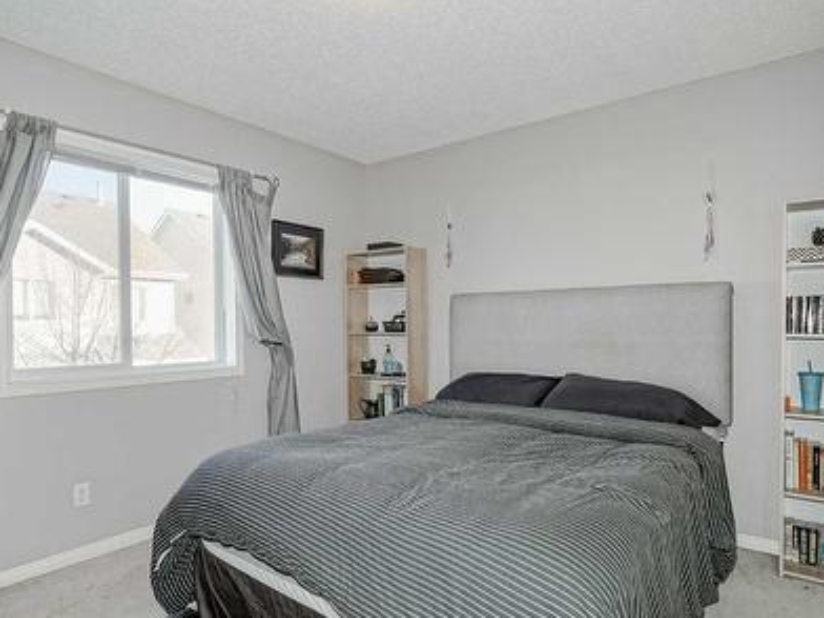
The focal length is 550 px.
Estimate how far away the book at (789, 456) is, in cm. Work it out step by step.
Endpoints: (790, 429), (790, 491)
True size ≈ 29.3 cm
Size in the image = 491 − 429 = 62 px
Depth = focal length × true size / size in the image = 550 × 29.3 / 62 = 259.9 cm
